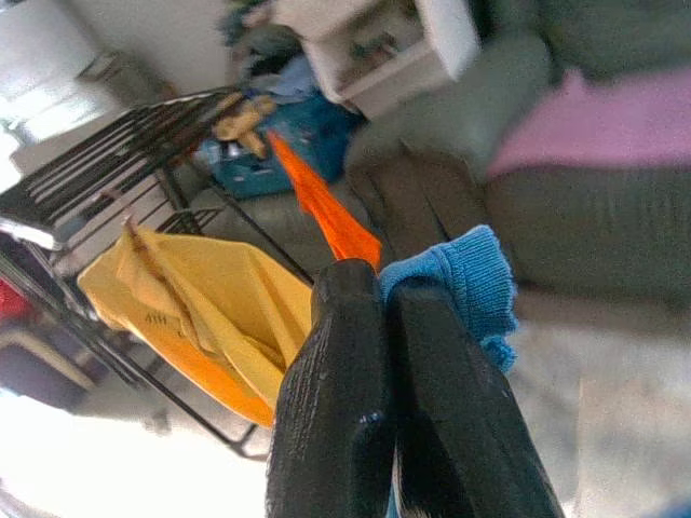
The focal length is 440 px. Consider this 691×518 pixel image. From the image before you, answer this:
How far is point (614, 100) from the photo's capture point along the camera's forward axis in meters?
0.922

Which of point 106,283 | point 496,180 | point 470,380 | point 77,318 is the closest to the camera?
point 470,380

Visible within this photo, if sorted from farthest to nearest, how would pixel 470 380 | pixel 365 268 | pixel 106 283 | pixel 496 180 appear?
pixel 496 180 > pixel 106 283 > pixel 365 268 > pixel 470 380

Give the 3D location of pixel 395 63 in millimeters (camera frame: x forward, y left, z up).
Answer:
(1134, -125, 511)

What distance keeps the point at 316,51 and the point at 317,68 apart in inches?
1.82

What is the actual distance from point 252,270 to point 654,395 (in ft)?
2.705

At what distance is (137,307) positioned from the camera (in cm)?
77.2

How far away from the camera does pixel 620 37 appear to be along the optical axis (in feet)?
3.415

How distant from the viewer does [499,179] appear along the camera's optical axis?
922 mm

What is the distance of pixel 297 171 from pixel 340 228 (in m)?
0.149

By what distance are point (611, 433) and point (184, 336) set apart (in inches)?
33.19

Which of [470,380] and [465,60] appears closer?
[470,380]

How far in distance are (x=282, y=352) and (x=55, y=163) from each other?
2.425 feet

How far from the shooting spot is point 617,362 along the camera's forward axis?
0.934 m

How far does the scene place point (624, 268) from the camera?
3.012 ft

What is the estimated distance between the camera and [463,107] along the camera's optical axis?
1.000 metres

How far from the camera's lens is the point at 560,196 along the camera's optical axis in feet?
2.857

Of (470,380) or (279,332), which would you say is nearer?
(470,380)

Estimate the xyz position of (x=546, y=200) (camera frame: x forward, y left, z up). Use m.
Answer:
(0.889, -0.409, 0.119)

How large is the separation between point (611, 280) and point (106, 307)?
1.033 meters

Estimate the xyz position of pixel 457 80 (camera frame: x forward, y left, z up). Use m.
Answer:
(1.133, -0.286, 0.466)

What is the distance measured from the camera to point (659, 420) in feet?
2.702

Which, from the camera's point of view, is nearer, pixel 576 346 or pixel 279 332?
pixel 279 332
